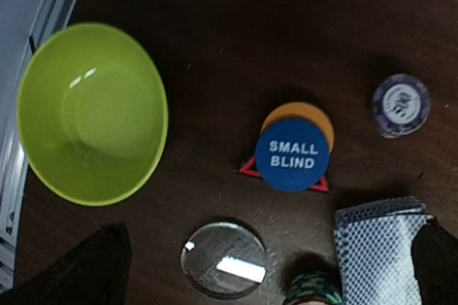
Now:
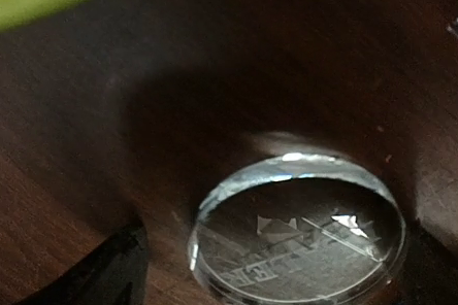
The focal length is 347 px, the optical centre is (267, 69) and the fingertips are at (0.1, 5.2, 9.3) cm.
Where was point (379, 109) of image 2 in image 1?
[224, 203]
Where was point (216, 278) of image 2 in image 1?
[194, 281]
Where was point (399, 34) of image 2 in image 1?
[219, 177]
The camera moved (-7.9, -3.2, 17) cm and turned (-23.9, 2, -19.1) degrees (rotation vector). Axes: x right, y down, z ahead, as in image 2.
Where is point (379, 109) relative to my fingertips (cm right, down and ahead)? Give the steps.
Match in image 1: (224, 203)
Lens distortion: small
Corrected for the turn = (224, 203) rotated by (23.9, -2, 19.1) degrees = (198, 33)
Parallax in x = 198 - 379 = -181 px
Pixels from centre = 198 - 267 = -69 px
Depth = (focal length * move right - pixels from centre * move ahead) / parallax = (347 * (-7.9) - (-69) * 17) / (-181) = (-2741.3 - (-1173)) / (-181) = -1568.3 / (-181) = 8.7 cm
Right of the camera = (x - centre x) * depth / focal length = (379 - 267) * 8.7 / 347 = 2.8 cm
Down from the camera = (y - centre y) * depth / focal length = (109 - 69) * 8.7 / 347 = 1.0 cm
From the fingertips = (right, down, depth) - fingertips = (2.8, 1.0, 8.7) - (0.1, 5.2, 9.3) = (2.7, -4.2, -0.6) cm
Between the fingers? no
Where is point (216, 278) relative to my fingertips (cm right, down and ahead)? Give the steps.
Match in image 1: (194, 281)
Lens distortion: too large to triangulate
Estimated depth: about 8.7 cm
Right of the camera: about -1.5 cm
Down from the camera: about 6.0 cm
From the fingertips = (right, down, depth) - fingertips = (-1.5, 6.0, 8.7) - (0.1, 5.2, 9.3) = (-1.6, 0.8, -0.6) cm
Between the fingers? yes
